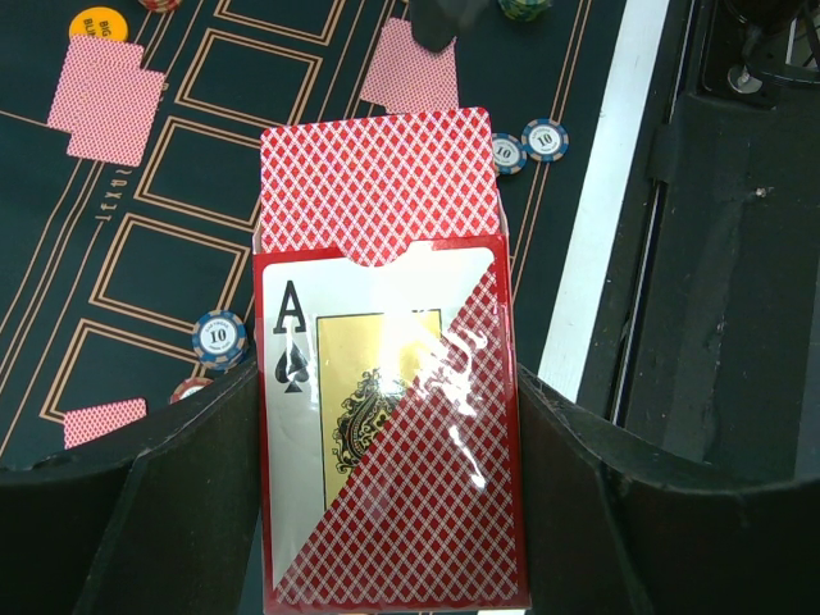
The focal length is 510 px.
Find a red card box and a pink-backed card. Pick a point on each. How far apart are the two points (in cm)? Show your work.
Red card box: pixel (419, 532), depth ≈ 11.9 cm
Pink-backed card: pixel (83, 426), depth ≈ 37.4 cm
Difference across the image ≈ 24.8 cm
Depth difference = 37.4 − 11.9 = 25.5 cm
Total distance = √(difference across the image² + depth difference²) = √(24.8² + 25.5²) = 35.6 cm
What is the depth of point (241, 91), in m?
0.432
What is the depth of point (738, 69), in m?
0.439
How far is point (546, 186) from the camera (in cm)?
42.2
